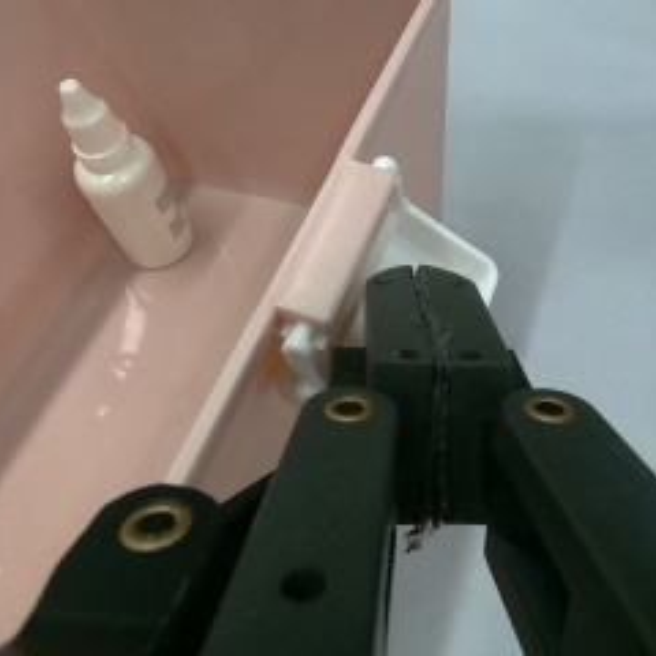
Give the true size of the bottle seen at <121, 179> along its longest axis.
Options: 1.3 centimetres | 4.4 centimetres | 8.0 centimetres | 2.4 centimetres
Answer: 8.0 centimetres
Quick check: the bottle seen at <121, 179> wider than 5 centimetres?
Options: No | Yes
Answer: No
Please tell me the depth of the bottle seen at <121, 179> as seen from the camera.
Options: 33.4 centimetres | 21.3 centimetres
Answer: 21.3 centimetres
